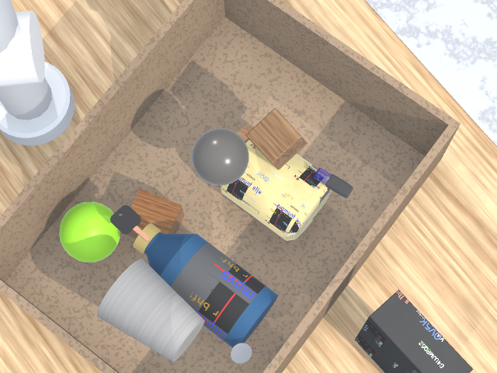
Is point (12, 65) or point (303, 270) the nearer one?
point (12, 65)

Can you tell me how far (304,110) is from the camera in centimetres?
114.9

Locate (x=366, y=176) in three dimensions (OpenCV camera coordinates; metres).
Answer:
(0.129, -0.011, 1.127)

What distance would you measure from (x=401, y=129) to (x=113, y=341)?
0.379 metres

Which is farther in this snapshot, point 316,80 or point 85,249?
point 316,80

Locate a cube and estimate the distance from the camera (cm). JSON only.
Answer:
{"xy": [276, 139], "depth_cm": 101.2}

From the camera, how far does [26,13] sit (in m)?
0.987

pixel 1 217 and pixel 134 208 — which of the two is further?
pixel 134 208

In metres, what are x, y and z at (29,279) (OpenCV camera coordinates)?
(-0.233, 0.099, 1.103)

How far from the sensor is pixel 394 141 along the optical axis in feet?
3.732

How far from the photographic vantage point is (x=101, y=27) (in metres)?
1.184

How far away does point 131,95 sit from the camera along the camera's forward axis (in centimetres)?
107.9

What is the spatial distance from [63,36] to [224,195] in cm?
26.5

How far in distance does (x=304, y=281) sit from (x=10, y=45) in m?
0.387

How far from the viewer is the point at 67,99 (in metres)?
1.125

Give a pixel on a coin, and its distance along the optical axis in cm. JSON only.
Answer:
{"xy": [241, 353], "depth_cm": 101.0}

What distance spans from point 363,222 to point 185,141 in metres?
0.213

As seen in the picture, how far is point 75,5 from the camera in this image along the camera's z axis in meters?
1.192

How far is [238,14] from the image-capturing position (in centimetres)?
114.8
